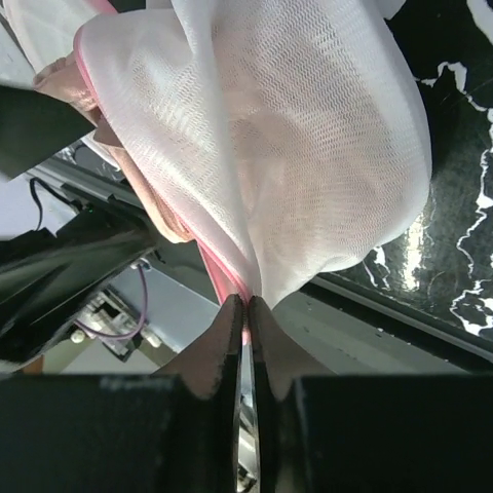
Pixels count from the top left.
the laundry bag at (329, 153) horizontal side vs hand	right
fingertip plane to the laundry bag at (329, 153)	4 cm
